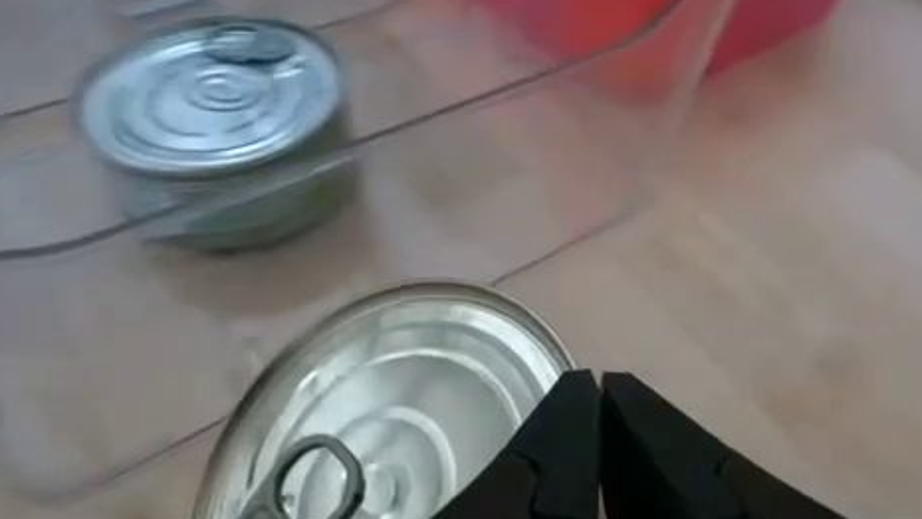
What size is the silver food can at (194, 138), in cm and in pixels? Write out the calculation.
Actual size ≈ 7.8 cm
Opposite edges: (102, 156), (345, 111)
Size in the image = √((345 − 102)² + (156 − 111)²) = 247 px
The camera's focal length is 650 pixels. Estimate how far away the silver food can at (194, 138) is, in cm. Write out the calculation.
Depth = focal length × actual size / size in the image = 650 × 7.8 / 247 = 20.5 cm
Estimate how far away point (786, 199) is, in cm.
25.7
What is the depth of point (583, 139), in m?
0.271
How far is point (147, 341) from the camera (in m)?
0.199
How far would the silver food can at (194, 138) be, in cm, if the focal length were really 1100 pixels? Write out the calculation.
Depth = focal length × actual size / size in the image = 1100 × 7.8 / 247 = 34.7 cm
